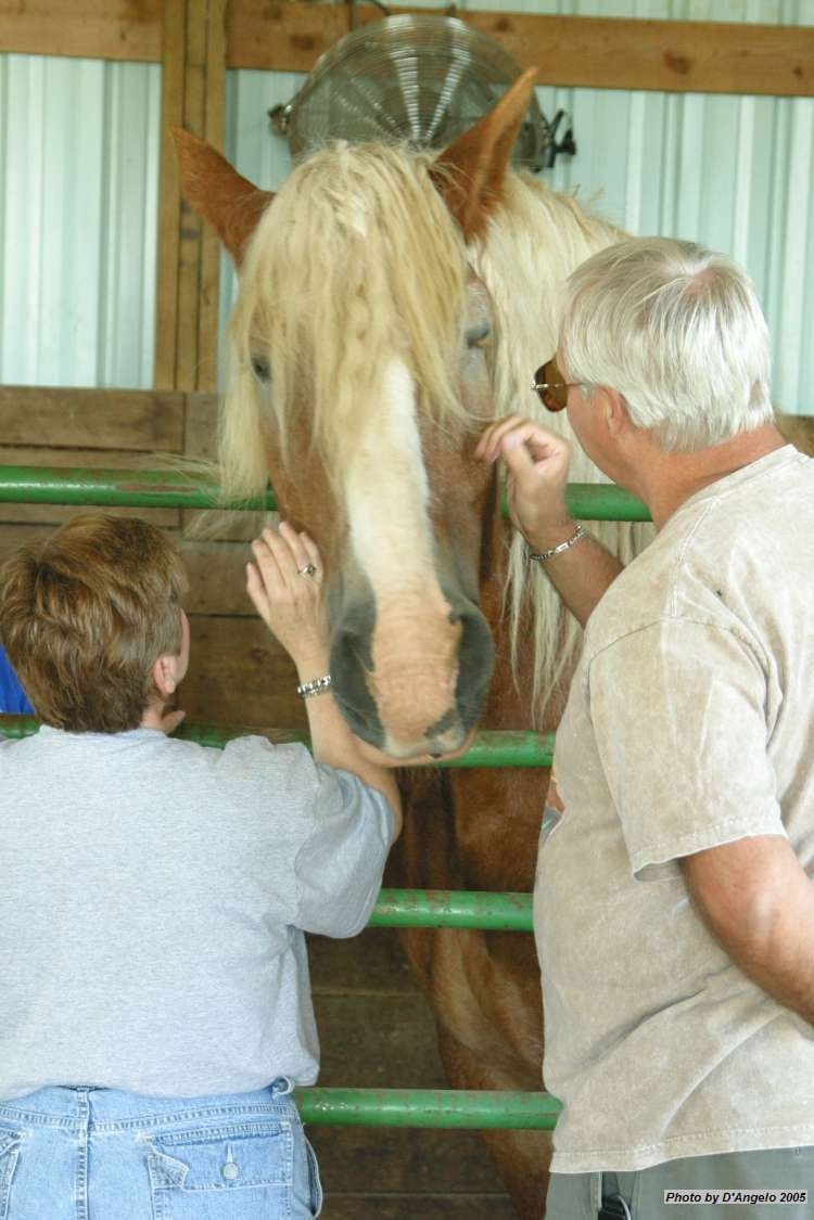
Does the green metal rail at 425,1108 measure less than 10 centimeters from side to side?
yes
I'd like the distance from the camera to the green metal rail at 425,1108.
around 283 centimeters
